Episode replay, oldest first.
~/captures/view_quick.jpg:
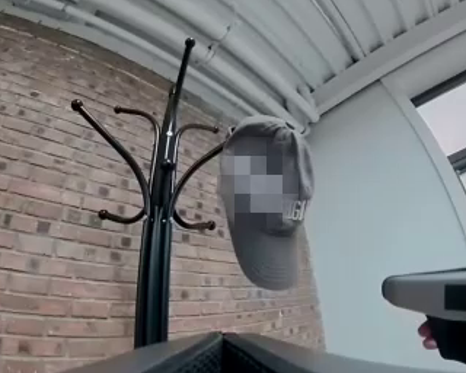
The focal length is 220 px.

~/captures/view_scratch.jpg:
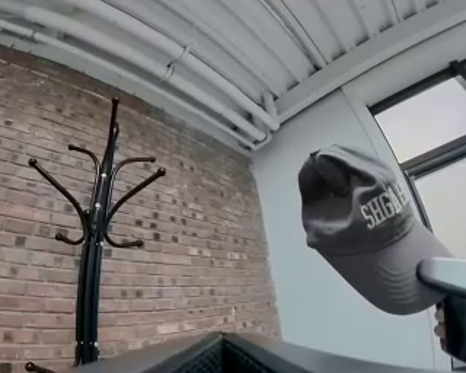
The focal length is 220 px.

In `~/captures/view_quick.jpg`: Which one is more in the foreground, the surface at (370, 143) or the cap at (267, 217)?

the cap at (267, 217)

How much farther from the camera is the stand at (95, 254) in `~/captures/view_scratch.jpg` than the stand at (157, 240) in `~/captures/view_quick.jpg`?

11.1 centimetres

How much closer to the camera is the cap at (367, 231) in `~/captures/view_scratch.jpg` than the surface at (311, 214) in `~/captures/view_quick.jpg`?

149.0 centimetres

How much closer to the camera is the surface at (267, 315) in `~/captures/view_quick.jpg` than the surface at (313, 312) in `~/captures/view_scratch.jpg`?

34.6 centimetres

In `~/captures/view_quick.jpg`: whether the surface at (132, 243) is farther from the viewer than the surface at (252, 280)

yes

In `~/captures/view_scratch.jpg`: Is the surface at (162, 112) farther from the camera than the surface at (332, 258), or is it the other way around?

the surface at (162, 112)

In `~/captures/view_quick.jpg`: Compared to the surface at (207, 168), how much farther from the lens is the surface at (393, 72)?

34.2 centimetres

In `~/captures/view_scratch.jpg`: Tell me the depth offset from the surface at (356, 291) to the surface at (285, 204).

56.7 centimetres

